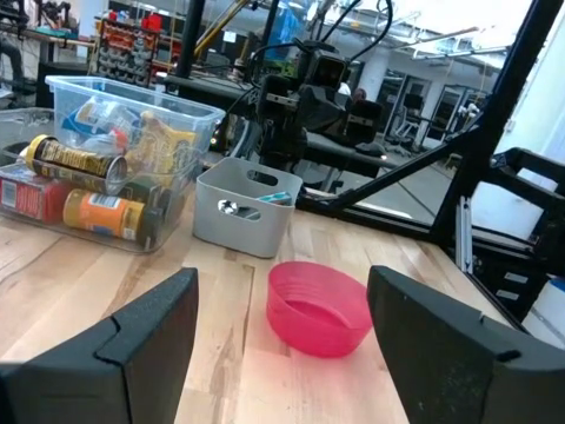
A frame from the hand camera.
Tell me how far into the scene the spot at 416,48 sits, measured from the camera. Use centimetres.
Roughly 419.3 centimetres.
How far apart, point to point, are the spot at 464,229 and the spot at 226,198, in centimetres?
I'd say 48.2 centimetres.
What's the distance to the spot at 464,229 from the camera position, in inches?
Looks like 29.3 inches.
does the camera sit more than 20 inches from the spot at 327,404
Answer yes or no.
no
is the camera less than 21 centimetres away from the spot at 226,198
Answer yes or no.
no
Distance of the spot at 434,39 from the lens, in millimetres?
I'd say 4139 millimetres.
